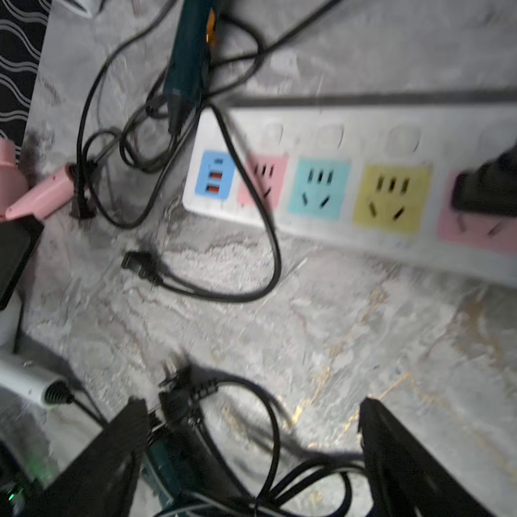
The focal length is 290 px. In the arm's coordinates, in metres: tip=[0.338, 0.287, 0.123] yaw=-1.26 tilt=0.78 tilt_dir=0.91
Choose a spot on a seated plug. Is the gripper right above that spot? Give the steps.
Seated plug: pixel (490, 192)
Where the gripper would land: (346, 361)
Gap right in the image ≈ 0.077 m
Gap up in the image ≈ 0.081 m
Image right, in the arm's axes = (cos(yaw), sin(yaw)) = (cos(-1.26), sin(-1.26)) = (0.306, -0.952)
Image up, in the arm's axes = (-sin(yaw), cos(yaw)) = (0.952, 0.306)
Move = gap right · image right + gap up · image up = 0.077 · (0.306, -0.952) + 0.081 · (0.952, 0.306) = (0.101, -0.049) m
New position = tip + move = (0.338, 0.287) + (0.101, -0.049) = (0.439, 0.238) m
Distance to move = √(0.101² + (-0.049)²) = 0.112 m
Lined up (within 0.02 m)? 0.112 ≥ 0.02, so no
